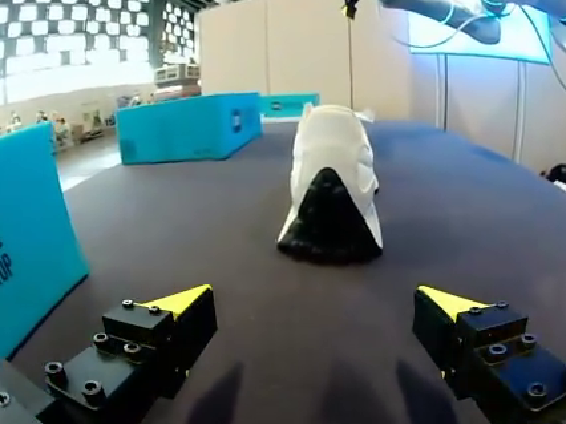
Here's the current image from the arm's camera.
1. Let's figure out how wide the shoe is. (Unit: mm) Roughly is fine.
about 72 millimetres
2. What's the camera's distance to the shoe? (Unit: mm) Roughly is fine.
about 201 millimetres
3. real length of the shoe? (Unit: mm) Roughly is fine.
about 123 millimetres
